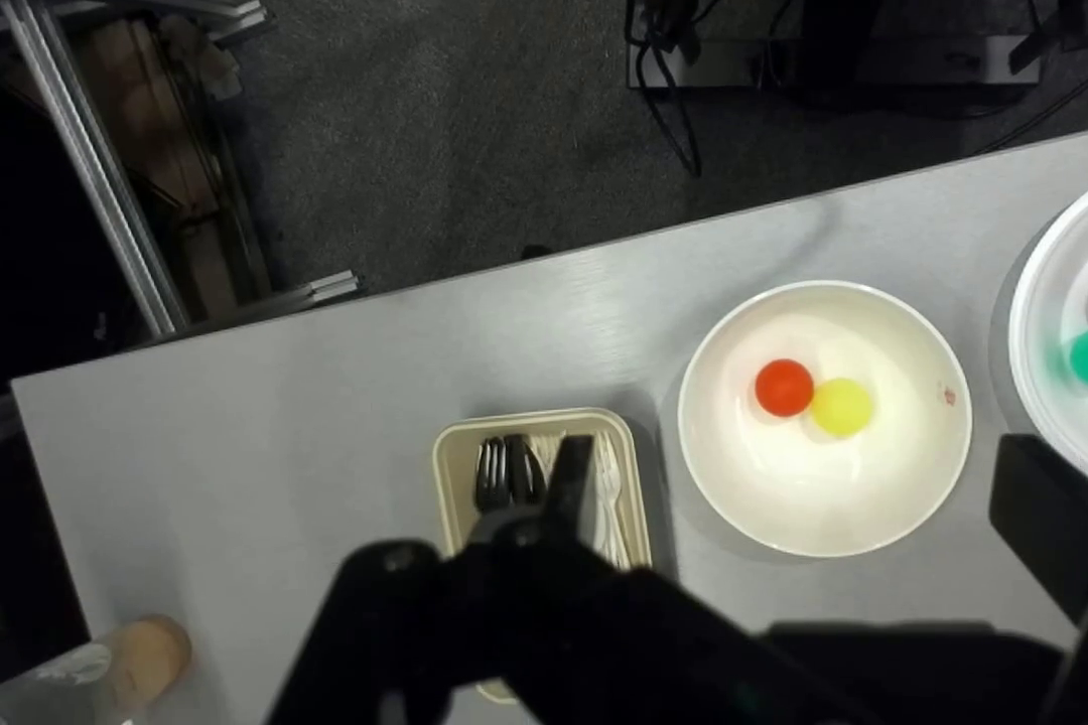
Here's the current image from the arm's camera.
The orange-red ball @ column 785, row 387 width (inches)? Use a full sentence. The estimated width of the orange-red ball @ column 785, row 387 is 1.6 in.
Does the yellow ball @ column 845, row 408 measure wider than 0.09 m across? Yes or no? No.
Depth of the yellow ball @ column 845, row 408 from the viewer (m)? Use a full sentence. From the lens, the yellow ball @ column 845, row 408 is about 0.489 m away.
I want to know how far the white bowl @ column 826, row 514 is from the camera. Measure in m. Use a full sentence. From the lens, the white bowl @ column 826, row 514 is about 0.504 m away.
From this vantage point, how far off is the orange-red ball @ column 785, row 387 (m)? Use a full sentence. The camera sees the orange-red ball @ column 785, row 387 at a depth of 0.494 m.
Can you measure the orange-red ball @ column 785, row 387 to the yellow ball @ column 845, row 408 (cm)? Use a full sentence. A string stretched from the orange-red ball @ column 785, row 387 to the yellow ball @ column 845, row 408 would measure 4.2 cm.
